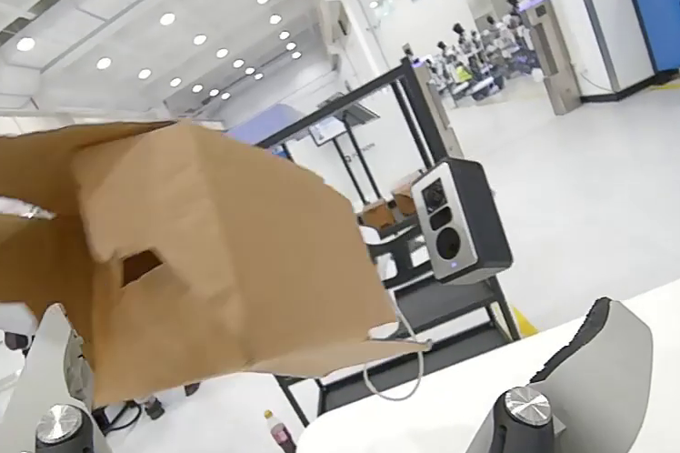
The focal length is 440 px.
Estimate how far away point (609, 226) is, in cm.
211.7
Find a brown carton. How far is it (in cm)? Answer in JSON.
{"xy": [194, 254], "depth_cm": 13.0}
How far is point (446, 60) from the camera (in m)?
5.224
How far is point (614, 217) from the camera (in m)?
2.164
